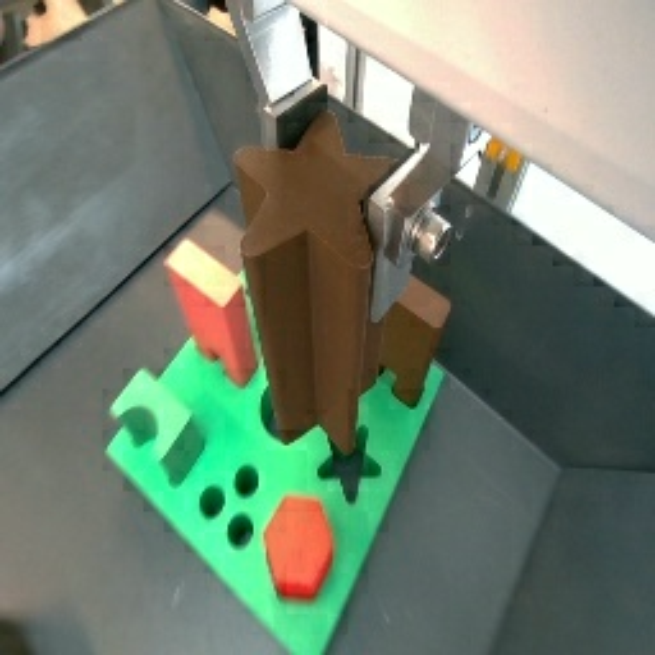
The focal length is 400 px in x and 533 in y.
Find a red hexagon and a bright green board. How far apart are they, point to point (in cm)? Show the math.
Red hexagon: at (298, 536), depth ≈ 27.9 cm
Bright green board: at (228, 418), depth ≈ 37.2 cm
Difference across the image ≈ 8.3 cm
Depth difference = 37.2 - 27.9 = 9.3 cm
Straight-line distance = √(difference across the image² + depth difference²) = √(8.3² + 9.3²) = 12.5 cm
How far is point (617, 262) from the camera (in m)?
0.40
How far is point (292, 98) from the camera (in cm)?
13.3
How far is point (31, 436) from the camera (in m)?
0.42
